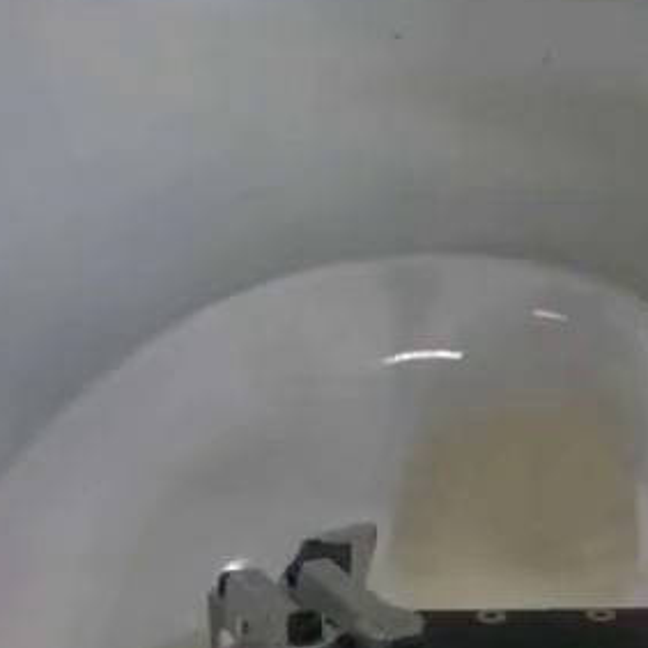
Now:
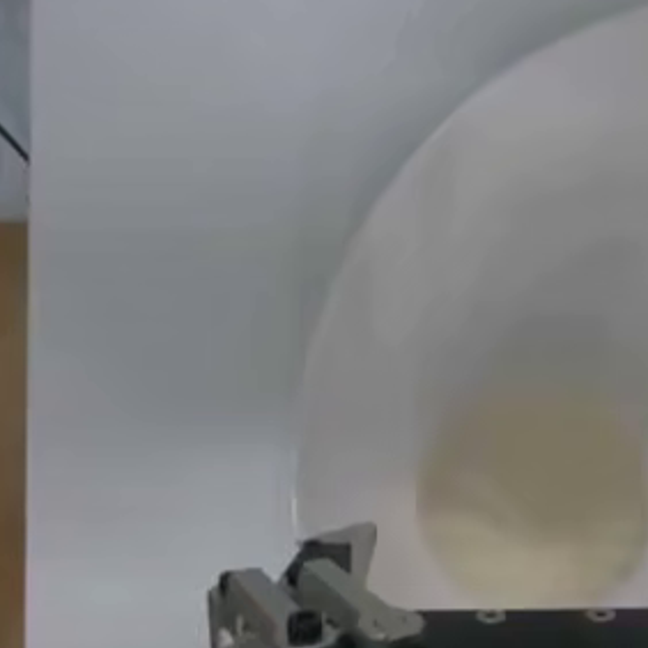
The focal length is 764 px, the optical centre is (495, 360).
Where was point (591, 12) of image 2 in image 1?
[283, 242]
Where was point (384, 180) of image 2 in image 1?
[43, 419]
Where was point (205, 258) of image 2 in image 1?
out of view
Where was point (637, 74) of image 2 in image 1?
[319, 318]
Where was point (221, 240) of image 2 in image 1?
out of view
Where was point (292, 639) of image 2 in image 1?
on the gripper
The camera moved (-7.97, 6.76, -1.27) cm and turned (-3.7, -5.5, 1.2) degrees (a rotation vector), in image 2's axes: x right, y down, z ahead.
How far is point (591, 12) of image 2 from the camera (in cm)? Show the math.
Same point in image 1: (283, 242)
Lens distortion: small
With the camera's turn undone = (283, 242) rotated by (3.7, 5.5, -1.2) degrees = (355, 198)
Parallax in x = 355 - 591 = -236 px
Pixels from centre = 355 - 495 = -140 px
Depth = (focal length * move right - pixels from centre * move ahead) / parallax = (764 * (-7.97) - (-140) * (-1.27)) / (-236) = (-6089.08 - 177.8) / (-236) = -6266.88 / (-236) = 26.6 cm
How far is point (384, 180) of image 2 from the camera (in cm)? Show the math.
Same point in image 1: (43, 419)
Lens distortion: small
With the camera's turn undone = (43, 419) rotated by (3.7, 5.5, -1.2) degrees = (139, 376)
Parallax in x = 139 - 384 = -245 px
Pixels from centre = 139 - 495 = -356 px
Depth = (focal length * move right - pixels from centre * move ahead) / parallax = (764 * (-7.97) - (-356) * (-1.27)) / (-245) = (-6089.08 - 452.12) / (-245) = -6541.2 / (-245) = 26.7 cm
